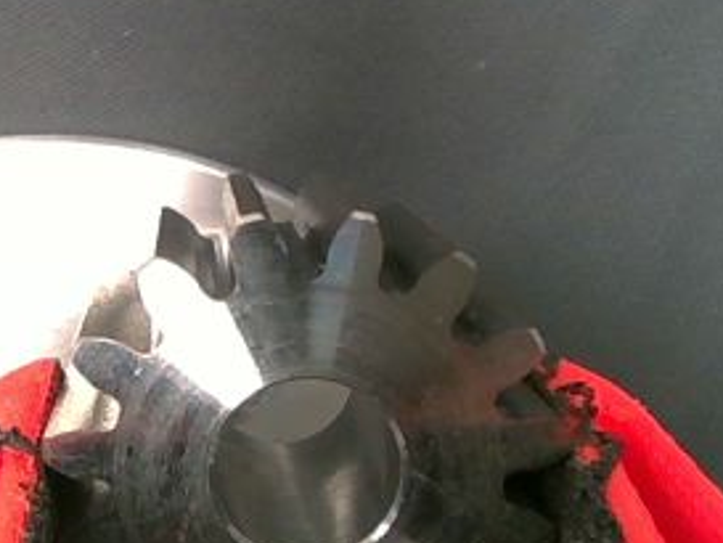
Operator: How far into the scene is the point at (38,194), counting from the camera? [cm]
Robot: 12.6 cm.
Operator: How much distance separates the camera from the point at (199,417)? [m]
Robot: 0.080 m.
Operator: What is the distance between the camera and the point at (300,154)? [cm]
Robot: 13.7 cm.
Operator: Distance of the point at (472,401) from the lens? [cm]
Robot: 8.4 cm.
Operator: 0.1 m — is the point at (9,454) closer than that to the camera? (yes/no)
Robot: Yes.
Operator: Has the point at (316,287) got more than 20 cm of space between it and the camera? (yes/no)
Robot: No.
